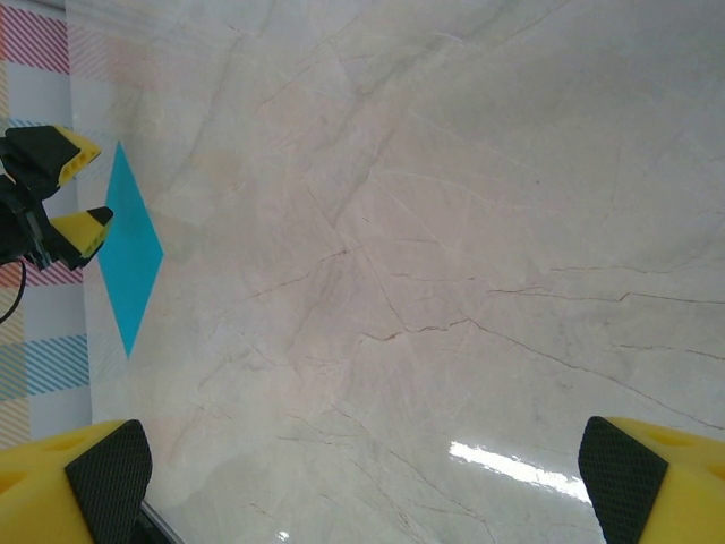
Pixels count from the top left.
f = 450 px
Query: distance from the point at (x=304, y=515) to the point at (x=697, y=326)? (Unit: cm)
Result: 25.1 centimeters.
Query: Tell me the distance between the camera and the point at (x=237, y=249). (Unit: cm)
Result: 33.1 centimeters.
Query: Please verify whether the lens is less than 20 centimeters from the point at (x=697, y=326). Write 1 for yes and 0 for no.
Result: 1
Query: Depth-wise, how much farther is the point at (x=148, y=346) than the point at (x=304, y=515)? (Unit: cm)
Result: 20.0 centimeters.
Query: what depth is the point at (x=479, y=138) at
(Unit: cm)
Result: 18.0 centimeters.
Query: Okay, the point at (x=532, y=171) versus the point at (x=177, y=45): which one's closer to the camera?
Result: The point at (x=532, y=171).
